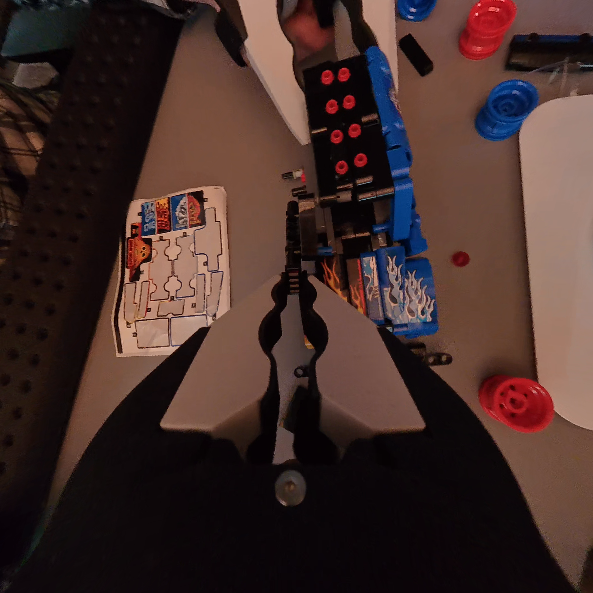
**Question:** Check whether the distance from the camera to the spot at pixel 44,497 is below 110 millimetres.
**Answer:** No

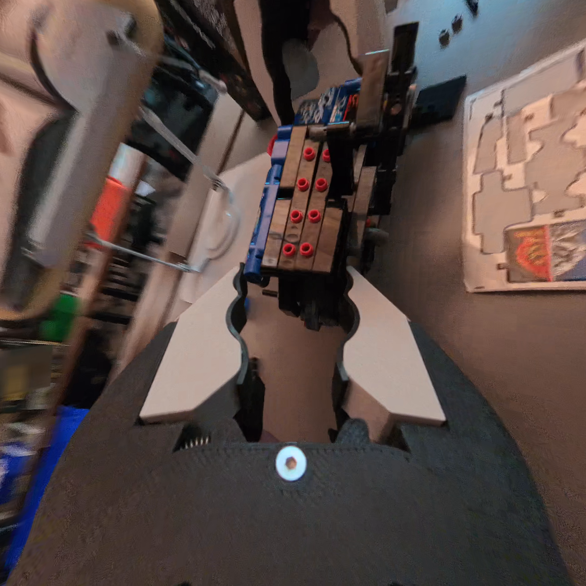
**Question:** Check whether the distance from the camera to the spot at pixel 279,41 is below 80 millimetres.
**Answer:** No

